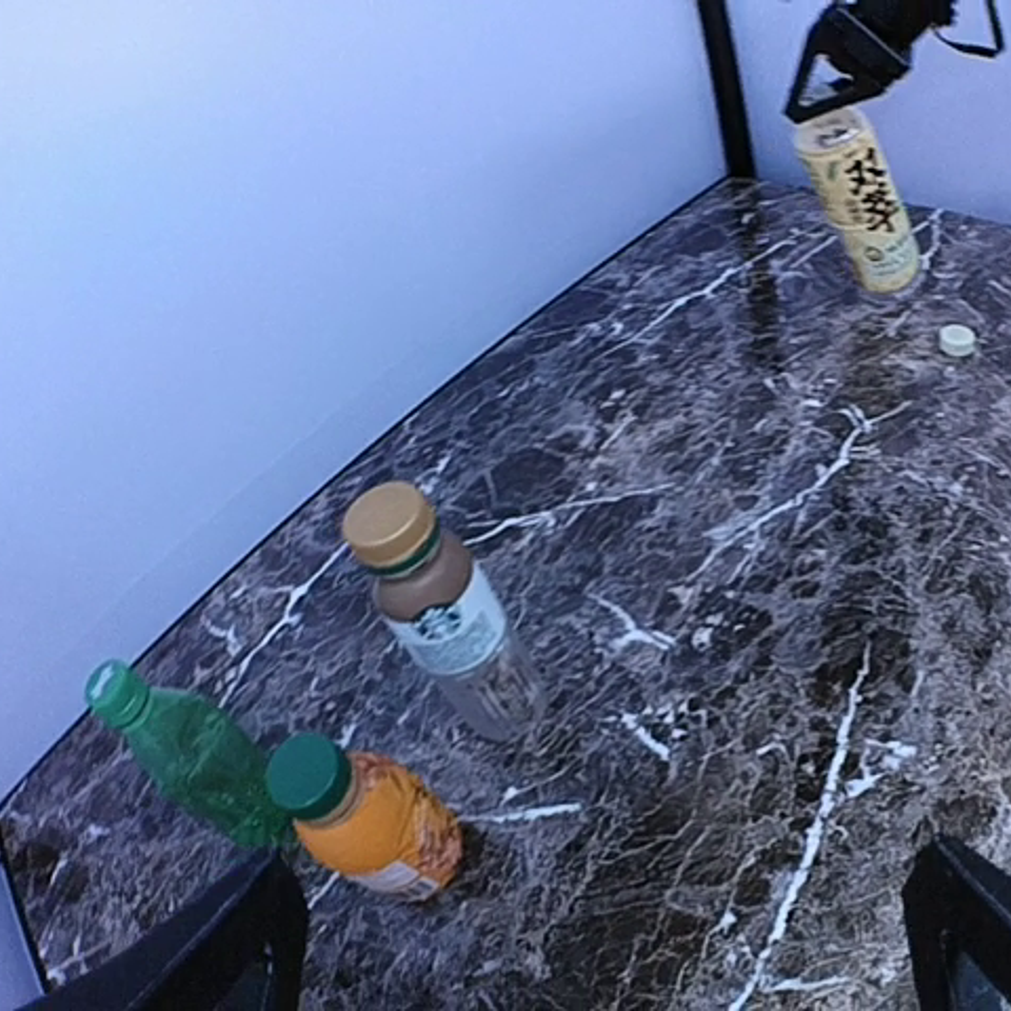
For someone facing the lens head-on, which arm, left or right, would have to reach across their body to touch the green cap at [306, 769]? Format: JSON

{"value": "left"}

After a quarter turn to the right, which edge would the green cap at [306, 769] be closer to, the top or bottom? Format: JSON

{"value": "top"}

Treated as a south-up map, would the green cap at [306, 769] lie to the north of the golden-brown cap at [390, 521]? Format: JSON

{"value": "yes"}

